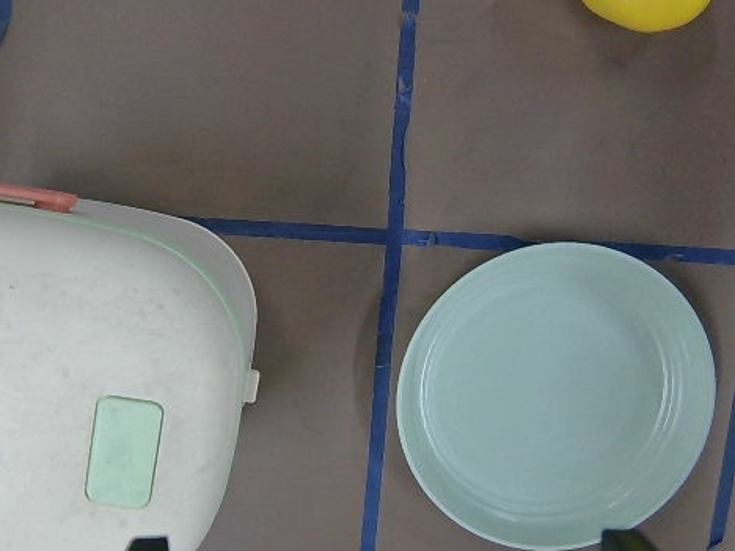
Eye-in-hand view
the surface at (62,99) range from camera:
0.436 meters.
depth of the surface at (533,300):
0.461 meters.
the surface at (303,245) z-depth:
0.457 meters.
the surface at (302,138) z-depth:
0.447 meters.
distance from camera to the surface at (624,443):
0.480 meters.
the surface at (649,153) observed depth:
0.462 meters.
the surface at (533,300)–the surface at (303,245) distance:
0.148 meters.
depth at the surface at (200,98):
0.440 meters.
